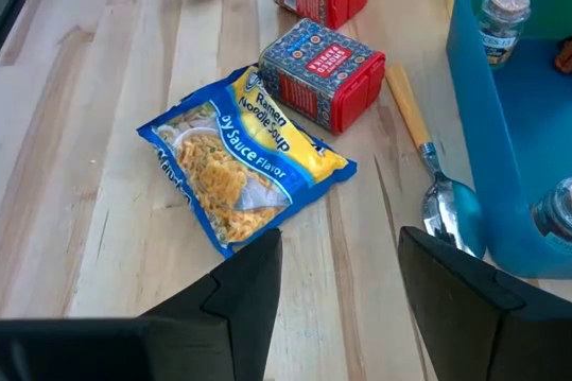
Q: Turned upside down, would this picture show the ramen packet near 249,169 on the gripper's right?
A: Yes
Q: In a right-to-left scan of the image, is the blue bin near 556,126 met after or before the midpoint?
A: Before
